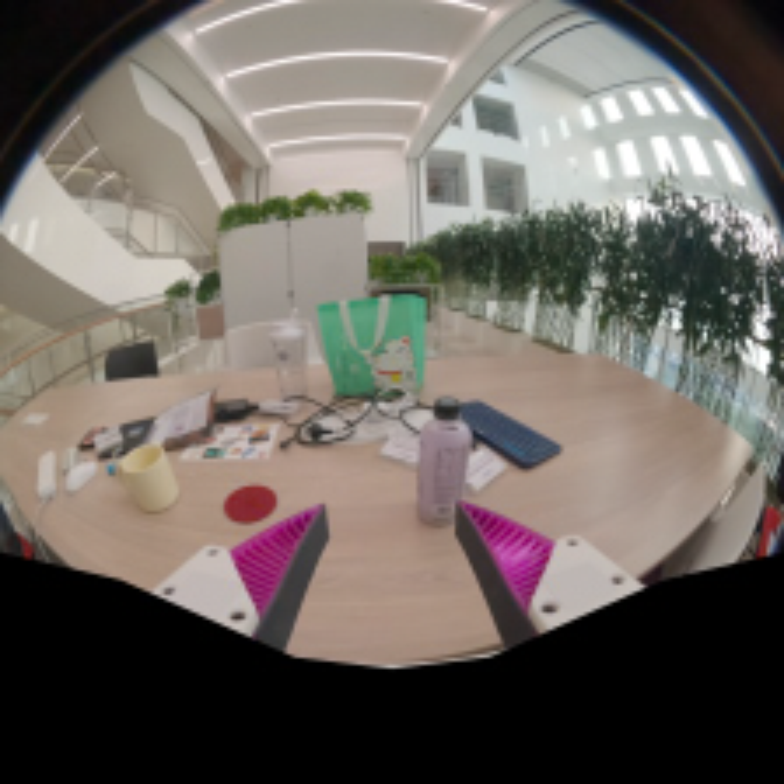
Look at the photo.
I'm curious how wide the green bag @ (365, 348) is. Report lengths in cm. 25.5 cm
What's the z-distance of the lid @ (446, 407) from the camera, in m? 0.355 m
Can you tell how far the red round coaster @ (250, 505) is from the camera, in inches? 16.1 in
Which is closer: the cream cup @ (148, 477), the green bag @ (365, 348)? the cream cup
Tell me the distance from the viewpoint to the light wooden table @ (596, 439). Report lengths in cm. 56.3 cm
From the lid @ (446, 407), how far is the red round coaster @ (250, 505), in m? 0.328 m
